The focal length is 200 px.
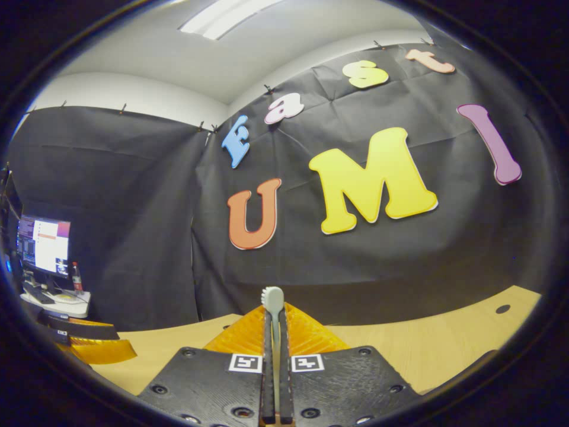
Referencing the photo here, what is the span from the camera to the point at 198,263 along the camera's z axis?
38.01 inches

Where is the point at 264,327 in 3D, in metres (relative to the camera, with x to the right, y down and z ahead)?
(-0.013, 0.085, 0.104)

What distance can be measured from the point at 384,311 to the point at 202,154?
1.500 metres

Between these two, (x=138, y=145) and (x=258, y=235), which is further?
(x=138, y=145)

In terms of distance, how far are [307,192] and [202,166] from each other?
0.909 meters

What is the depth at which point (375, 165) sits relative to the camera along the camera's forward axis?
493 mm

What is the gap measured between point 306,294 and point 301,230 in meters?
0.241

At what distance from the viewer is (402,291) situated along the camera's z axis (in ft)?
1.236

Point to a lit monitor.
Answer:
(44, 245)

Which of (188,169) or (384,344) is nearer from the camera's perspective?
(384,344)

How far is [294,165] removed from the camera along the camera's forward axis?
28.35 inches

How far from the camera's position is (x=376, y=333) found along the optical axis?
37.7cm

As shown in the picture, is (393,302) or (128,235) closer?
(393,302)

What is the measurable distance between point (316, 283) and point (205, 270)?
65.2 centimetres

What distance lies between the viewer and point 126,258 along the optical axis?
0.708 meters

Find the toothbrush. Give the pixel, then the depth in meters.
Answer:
[273, 320], 0.116 meters

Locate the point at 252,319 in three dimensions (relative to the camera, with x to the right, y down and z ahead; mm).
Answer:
(-22, 86, 116)

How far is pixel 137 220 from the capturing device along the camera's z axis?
0.825 m

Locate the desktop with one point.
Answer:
(430,338)

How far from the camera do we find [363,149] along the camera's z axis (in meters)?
0.532
